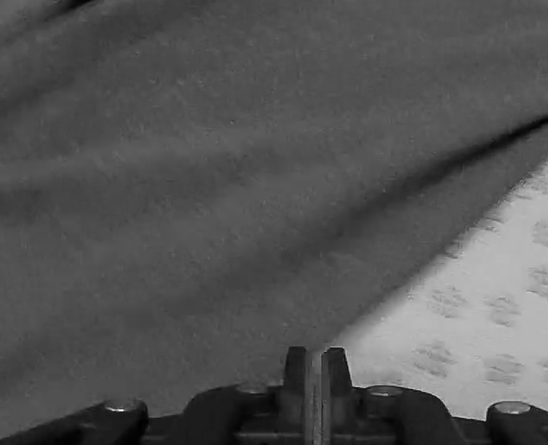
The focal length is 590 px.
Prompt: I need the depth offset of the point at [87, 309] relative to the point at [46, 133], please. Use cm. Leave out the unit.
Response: -3.1

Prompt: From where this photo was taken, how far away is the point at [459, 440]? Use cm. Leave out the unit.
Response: 7.7

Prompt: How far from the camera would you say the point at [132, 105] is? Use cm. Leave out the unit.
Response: 21.9

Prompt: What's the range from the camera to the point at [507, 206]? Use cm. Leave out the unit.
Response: 20.2

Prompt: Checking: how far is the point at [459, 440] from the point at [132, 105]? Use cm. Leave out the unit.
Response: 17.9

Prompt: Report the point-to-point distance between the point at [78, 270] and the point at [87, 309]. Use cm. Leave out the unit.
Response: 1.5

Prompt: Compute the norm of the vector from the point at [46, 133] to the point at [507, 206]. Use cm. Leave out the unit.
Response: 17.4

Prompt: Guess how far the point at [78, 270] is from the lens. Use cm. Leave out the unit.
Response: 19.1

